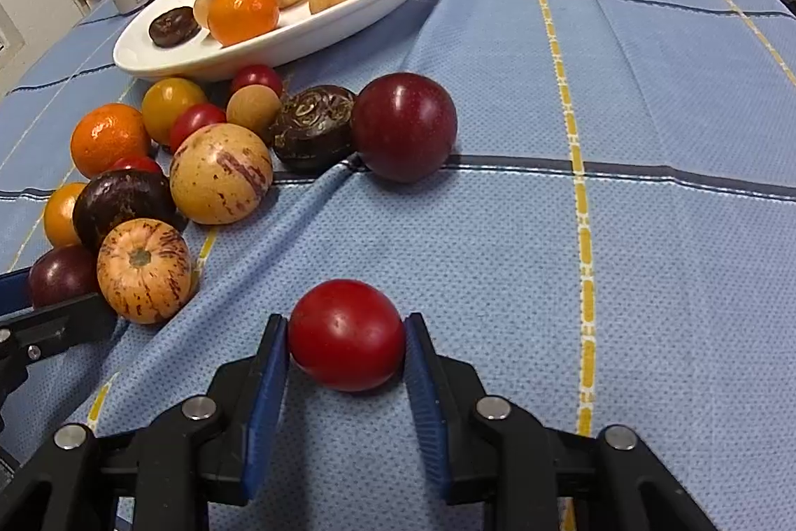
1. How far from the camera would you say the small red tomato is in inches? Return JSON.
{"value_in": 4.1}
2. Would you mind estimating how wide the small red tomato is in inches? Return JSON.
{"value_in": 1.2}
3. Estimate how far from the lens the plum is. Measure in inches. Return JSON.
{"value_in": 5.7}
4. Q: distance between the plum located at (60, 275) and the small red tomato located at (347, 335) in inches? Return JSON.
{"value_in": 4.8}
